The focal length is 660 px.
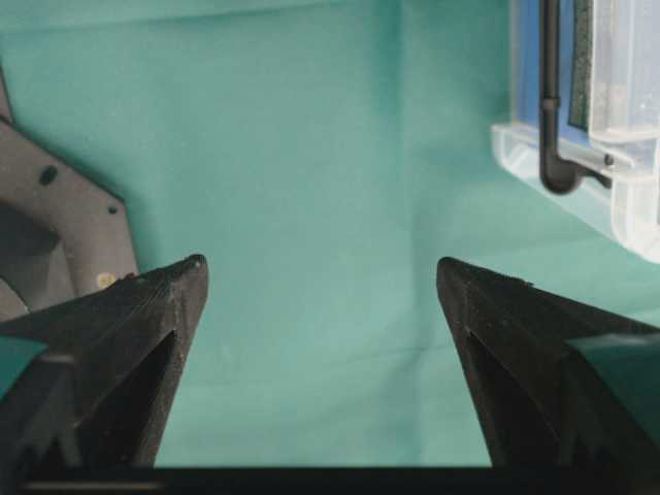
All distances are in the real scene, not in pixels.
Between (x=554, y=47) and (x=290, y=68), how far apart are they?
152 mm

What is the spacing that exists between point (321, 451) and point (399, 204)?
0.198 metres

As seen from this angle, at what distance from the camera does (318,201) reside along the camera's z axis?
425 millimetres

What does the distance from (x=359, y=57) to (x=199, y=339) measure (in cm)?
21.3

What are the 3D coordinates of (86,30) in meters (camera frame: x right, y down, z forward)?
(-0.131, -0.119, 0.368)

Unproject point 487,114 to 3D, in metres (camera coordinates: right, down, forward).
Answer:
(0.109, -0.082, 0.425)

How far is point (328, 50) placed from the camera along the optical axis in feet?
1.292

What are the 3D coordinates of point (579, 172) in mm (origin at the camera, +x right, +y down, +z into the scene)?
(128, -34, 322)

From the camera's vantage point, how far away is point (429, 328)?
472mm

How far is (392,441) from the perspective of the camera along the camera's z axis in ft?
1.645

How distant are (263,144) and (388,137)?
0.080 meters

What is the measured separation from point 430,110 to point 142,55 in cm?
17.8

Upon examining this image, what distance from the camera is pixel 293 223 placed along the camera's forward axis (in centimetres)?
42.8

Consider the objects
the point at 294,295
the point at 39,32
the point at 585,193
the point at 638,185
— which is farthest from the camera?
the point at 294,295

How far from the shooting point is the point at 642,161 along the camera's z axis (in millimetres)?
273

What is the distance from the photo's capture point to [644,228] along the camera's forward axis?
284 mm

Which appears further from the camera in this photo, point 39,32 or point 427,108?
point 427,108

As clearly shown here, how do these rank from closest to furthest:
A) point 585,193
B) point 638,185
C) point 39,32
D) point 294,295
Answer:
point 638,185 < point 585,193 < point 39,32 < point 294,295

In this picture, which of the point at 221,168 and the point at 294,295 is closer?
the point at 221,168

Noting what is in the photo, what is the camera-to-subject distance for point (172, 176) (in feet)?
1.327

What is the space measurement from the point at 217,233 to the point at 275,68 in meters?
0.110

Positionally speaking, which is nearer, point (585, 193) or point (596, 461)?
point (596, 461)

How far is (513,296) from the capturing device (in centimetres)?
12.7
